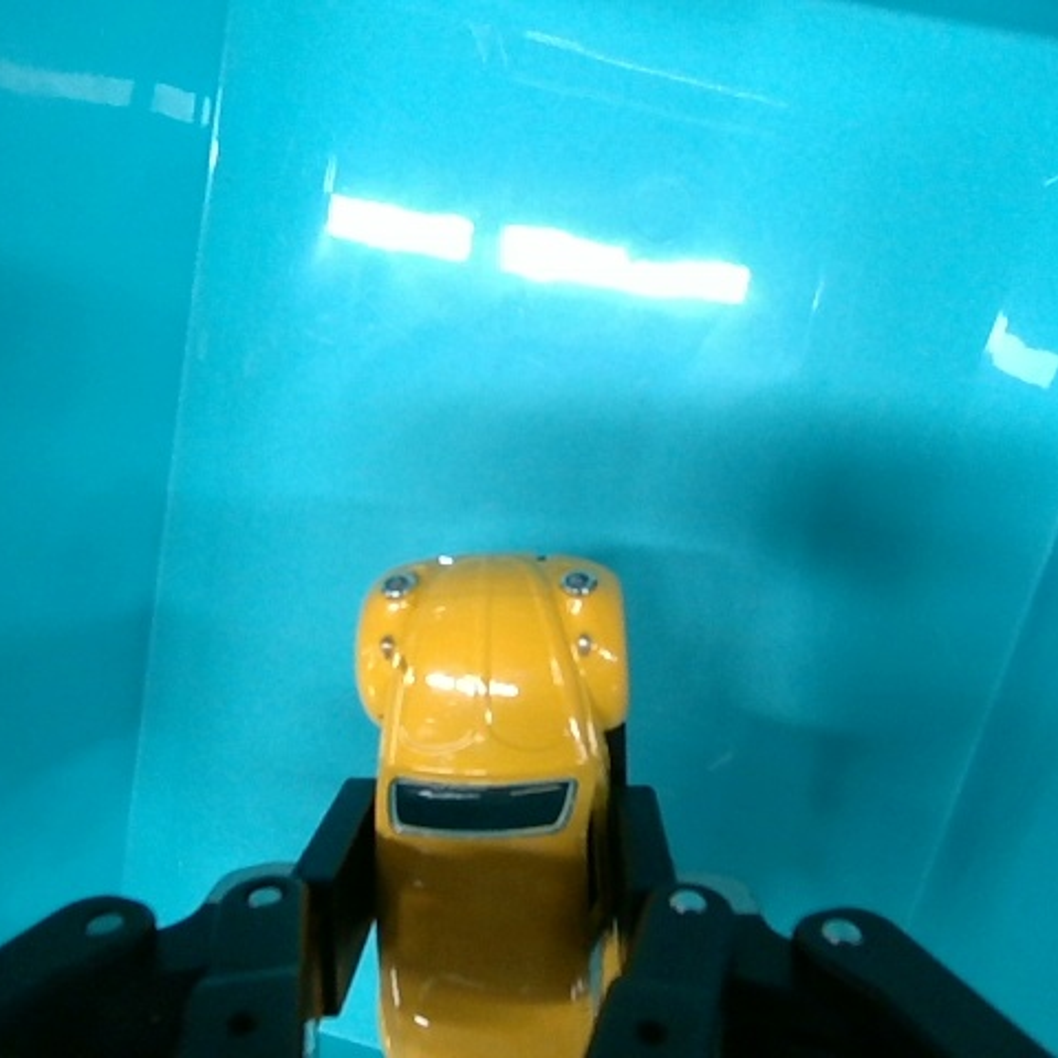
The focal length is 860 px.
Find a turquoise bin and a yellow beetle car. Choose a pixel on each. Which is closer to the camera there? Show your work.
Turquoise bin: pixel (832, 318), depth ≈ 20.6 cm
Yellow beetle car: pixel (492, 655), depth ≈ 14.1 cm
Comparison: 14.1 < 20.6
Answer: yellow beetle car
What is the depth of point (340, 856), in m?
0.132
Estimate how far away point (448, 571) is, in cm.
15.6
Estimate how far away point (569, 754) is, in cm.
13.8
